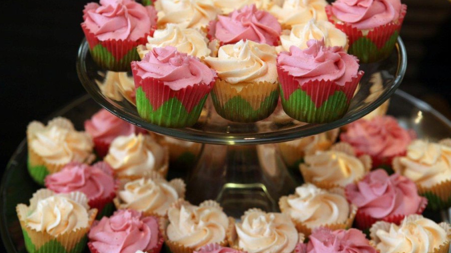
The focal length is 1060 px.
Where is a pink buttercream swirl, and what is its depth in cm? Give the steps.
Pixel: (173, 68)
Endpoints: (132, 61), (216, 76)
Size in the image = sqrt((216 - 132)^2 + (76 - 61)^2) = 85 px
True size: about 6.1 cm
Depth = focal length * true size / size in the image = 1060 * 6.1 / 85 = 76.1 cm
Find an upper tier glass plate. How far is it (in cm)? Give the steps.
Pixel: (263, 128)
Endpoints: (102, 106), (398, 85)
Size in the image = sqrt((398 - 102)^2 + (106 - 85)^2) = 297 px
True size: about 22.0 cm
Depth = focal length * true size / size in the image = 1060 * 22.0 / 297 = 78.5 cm
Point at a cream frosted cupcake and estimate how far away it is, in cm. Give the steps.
Pixel: (245, 81)
Endpoints: (245, 41), (245, 121)
Size in the image = 121 - 41 = 80 px
True size: about 5.9 cm
Depth = focal length * true size / size in the image = 1060 * 5.9 / 80 = 78.2 cm
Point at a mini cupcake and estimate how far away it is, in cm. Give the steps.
Pixel: (317, 81)
Endpoints: (283, 104), (354, 57)
Size in the image = sqrt((354 - 283)^2 + (104 - 57)^2) = 85 px
True size: about 6.1 cm
Depth = focal length * true size / size in the image = 1060 * 6.1 / 85 = 76.1 cm
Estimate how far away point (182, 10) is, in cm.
85.1
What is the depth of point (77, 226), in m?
0.84
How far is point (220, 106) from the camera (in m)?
0.79
